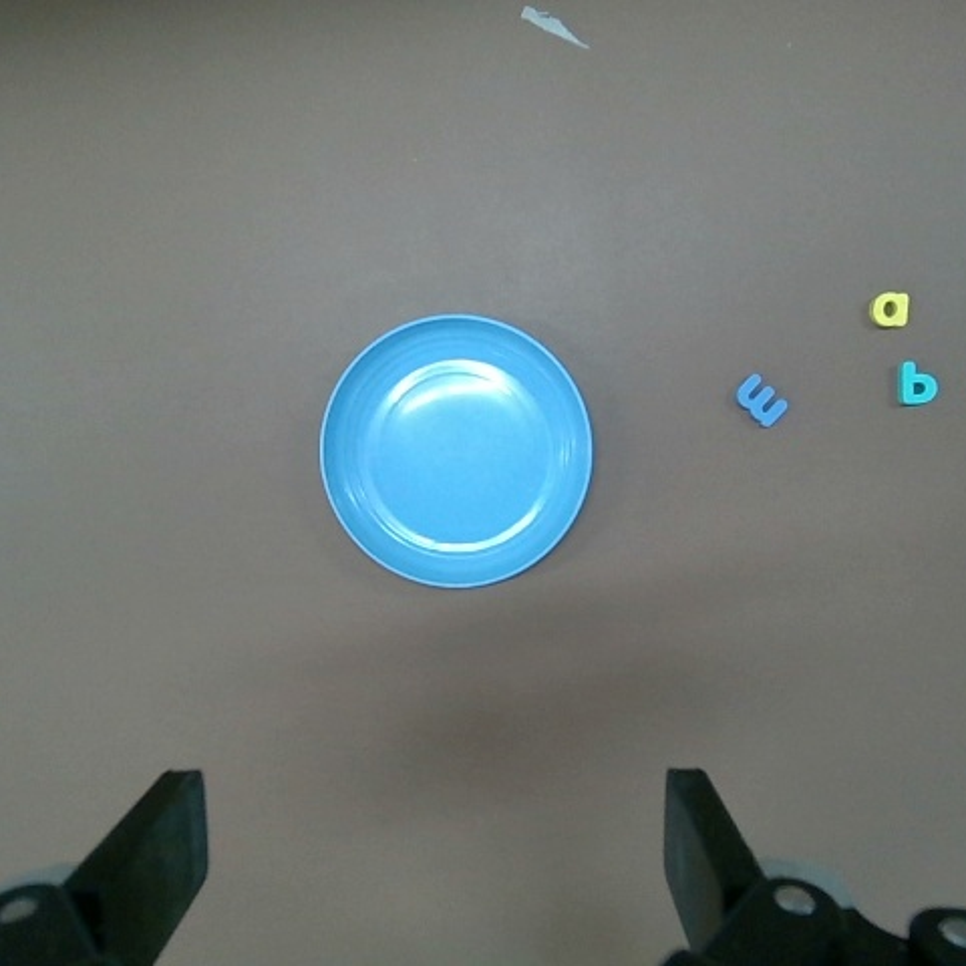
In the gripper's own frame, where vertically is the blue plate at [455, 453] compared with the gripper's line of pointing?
up 0.053 m
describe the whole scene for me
A shiny blue plate sits near the middle of a plain brownish-grey surface, with three small colourful letter pieces off to the right. There's a pale scrap or worn patch near the top edge. Two dark gripper fingers show at the bottom corners.
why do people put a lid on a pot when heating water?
A lid traps heat and steam, so the water boils faster and uses less energy.
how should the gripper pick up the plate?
Pinch it by the raised rim with a light grip and keep it level while lifting.
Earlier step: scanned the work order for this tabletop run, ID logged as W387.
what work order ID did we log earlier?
The logged work order ID was W387.
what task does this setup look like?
Probably picking and placing small letters and a plate
